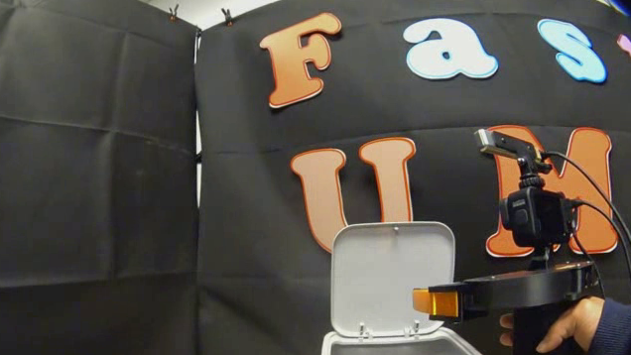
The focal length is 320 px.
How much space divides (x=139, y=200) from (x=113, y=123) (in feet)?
0.838

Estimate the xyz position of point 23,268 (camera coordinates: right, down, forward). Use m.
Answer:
(-0.579, 0.183, 0.410)

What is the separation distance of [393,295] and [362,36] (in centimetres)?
83.2

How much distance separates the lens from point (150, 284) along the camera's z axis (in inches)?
28.20

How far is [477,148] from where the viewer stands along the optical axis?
710mm

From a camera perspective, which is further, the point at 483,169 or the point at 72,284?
the point at 483,169

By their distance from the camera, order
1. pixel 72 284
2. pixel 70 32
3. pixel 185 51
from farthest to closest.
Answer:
1. pixel 185 51
2. pixel 70 32
3. pixel 72 284

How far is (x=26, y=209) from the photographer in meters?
0.451

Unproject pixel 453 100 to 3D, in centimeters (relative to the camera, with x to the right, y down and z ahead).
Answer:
(36.9, -23.7, 75.9)

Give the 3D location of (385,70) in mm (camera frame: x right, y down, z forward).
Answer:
(213, -350, 859)

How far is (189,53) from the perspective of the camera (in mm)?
1101

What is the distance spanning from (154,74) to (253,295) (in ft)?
2.829

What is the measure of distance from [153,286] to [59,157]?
1.526ft

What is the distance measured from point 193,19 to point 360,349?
1.637 m

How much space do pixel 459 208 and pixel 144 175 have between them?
2.689 feet

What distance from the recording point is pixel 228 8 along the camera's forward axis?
1.258 metres

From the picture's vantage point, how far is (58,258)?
49.4 cm

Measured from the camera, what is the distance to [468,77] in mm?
751

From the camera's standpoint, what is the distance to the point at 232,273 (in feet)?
2.904

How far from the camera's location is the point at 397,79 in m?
0.839

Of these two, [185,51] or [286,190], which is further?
[185,51]

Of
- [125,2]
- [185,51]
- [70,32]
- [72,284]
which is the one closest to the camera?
[72,284]

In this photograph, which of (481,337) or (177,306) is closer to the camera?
(481,337)
